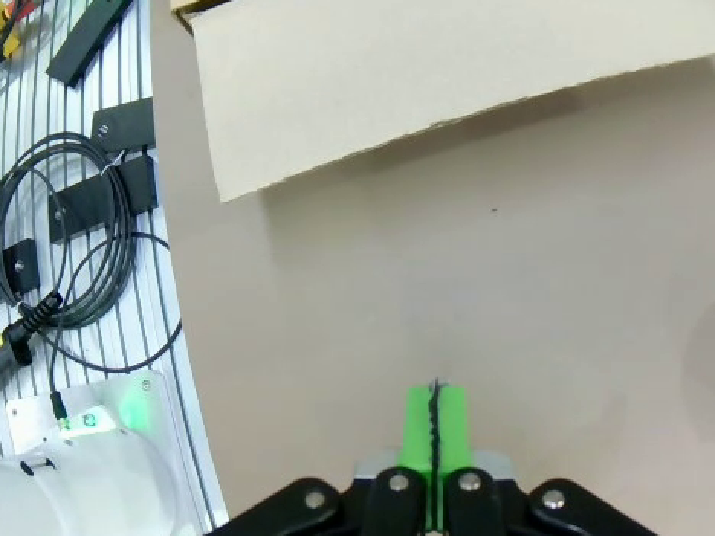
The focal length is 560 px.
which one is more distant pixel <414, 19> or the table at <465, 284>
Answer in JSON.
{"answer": "table at <465, 284>"}
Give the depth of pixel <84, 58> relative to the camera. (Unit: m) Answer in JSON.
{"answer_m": 0.617}
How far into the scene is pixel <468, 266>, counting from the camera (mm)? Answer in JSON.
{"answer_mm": 360}
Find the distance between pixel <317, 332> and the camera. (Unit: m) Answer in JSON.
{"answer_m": 0.374}
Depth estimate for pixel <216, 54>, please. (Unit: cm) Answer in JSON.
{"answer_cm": 30.0}
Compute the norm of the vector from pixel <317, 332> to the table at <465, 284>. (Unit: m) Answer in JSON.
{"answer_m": 0.104}
